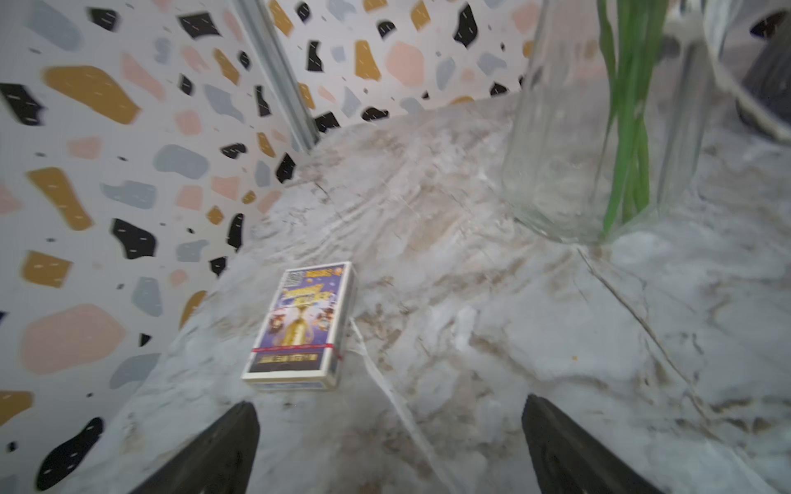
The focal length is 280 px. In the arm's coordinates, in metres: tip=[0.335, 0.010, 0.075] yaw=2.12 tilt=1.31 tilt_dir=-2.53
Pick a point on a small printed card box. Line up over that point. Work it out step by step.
Small printed card box: pixel (300, 326)
Going straight down, the gripper lands at: (421, 466)
Offset right in the picture ≈ -0.077 m
Offset up in the picture ≈ 0.079 m
Picture right, in the arm's axes = (cos(yaw), sin(yaw)) = (cos(2.12), sin(2.12)) = (-0.522, 0.853)
Picture up, in the arm's axes = (-sin(yaw), cos(yaw)) = (-0.853, -0.522)
Move = offset right × picture right + offset up × picture up = -0.077 × (-0.522, 0.853) + 0.079 × (-0.853, -0.522) = (-0.027, -0.107) m
Target = tip + move = (0.335, 0.010) + (-0.027, -0.107) = (0.308, -0.097) m
Length of the move = √((-0.027)² + (-0.107)²) = 0.110 m
Lined up already (within 0.02 m)? 0.110 ≥ 0.02, so no
